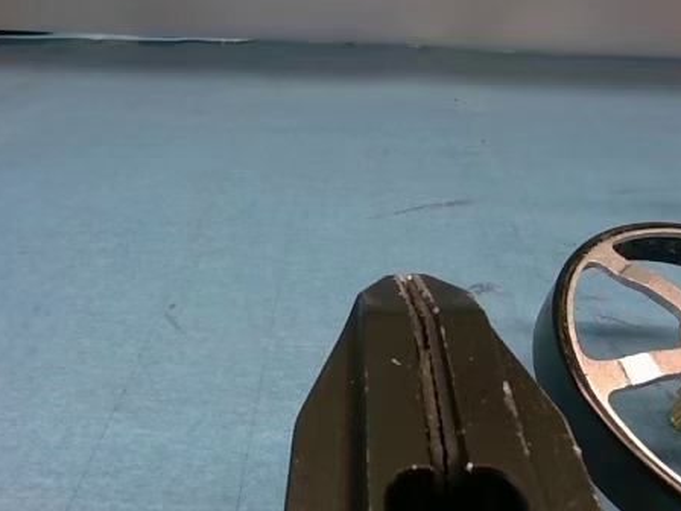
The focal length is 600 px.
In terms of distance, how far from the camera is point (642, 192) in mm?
277

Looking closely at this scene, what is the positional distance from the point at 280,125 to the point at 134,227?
0.121 m

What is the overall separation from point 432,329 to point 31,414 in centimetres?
12.9

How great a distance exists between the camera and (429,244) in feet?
0.766

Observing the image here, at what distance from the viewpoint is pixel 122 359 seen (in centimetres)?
17.6

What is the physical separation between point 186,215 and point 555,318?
0.161 m

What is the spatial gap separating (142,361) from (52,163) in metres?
0.155

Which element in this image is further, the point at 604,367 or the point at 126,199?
the point at 126,199

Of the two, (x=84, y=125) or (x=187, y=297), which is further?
(x=84, y=125)

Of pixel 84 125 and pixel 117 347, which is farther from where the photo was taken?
pixel 84 125

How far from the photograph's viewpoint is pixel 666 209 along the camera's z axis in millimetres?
265

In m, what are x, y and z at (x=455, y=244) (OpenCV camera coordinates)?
(0.045, -0.005, 0.234)

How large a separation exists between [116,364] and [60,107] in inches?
9.18

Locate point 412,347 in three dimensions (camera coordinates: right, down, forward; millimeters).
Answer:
(9, 11, 75)

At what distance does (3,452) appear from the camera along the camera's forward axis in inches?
5.92

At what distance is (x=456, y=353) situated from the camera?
0.073 m

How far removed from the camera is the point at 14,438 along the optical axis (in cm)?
15.4

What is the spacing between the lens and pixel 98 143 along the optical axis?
30.5 centimetres

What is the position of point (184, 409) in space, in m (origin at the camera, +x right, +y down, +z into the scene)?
(-0.041, 0.041, 0.161)

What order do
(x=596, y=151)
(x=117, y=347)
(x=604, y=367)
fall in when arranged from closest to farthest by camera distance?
(x=604, y=367), (x=117, y=347), (x=596, y=151)

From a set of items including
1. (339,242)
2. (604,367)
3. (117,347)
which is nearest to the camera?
(604,367)

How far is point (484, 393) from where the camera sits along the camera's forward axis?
2.68 inches
